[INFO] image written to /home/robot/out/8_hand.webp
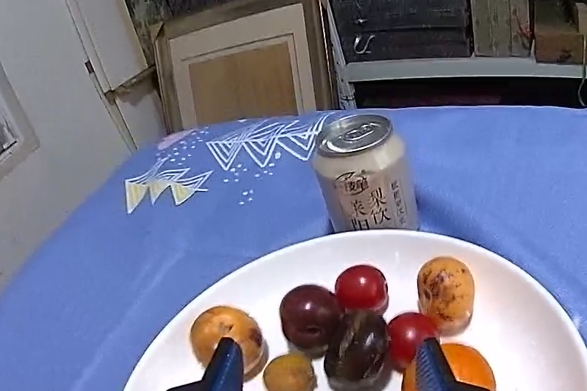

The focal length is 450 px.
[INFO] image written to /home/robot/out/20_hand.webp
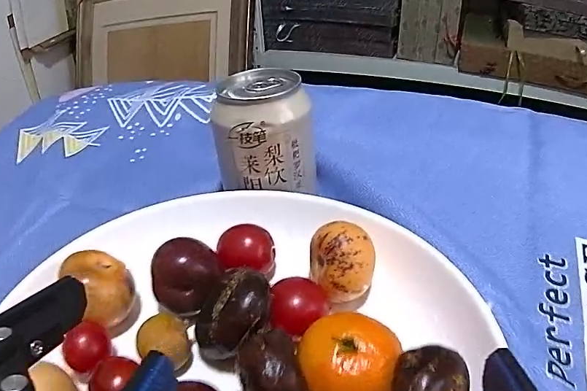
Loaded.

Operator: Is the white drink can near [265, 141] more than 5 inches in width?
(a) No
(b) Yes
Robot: a
